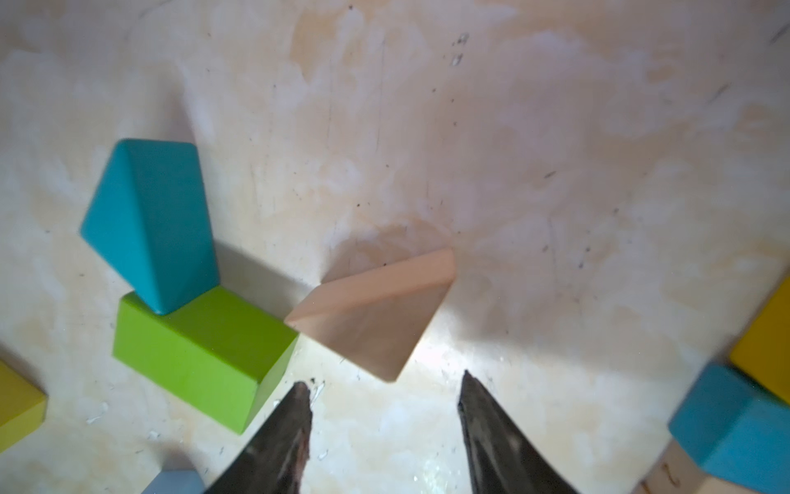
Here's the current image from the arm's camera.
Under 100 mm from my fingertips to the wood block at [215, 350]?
Yep.
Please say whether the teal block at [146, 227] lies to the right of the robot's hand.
Nope.
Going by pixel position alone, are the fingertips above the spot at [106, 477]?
Yep.
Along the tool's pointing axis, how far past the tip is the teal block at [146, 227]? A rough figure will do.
25 mm.
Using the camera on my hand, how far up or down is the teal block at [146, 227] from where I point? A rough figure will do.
Up: 47 mm.
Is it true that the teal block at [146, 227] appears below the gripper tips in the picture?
Nope.
